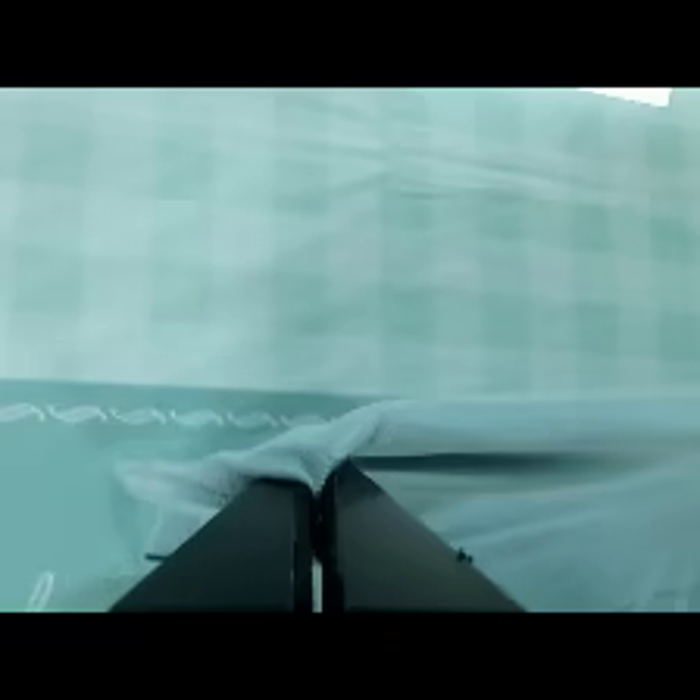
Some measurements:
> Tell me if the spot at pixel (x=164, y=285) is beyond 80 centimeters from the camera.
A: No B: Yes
A: No
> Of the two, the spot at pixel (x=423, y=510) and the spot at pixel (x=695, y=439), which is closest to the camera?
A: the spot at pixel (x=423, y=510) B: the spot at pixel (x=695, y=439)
A: the spot at pixel (x=423, y=510)
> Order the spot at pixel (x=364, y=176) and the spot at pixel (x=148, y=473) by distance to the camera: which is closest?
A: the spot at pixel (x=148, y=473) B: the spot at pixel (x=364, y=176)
A: the spot at pixel (x=148, y=473)
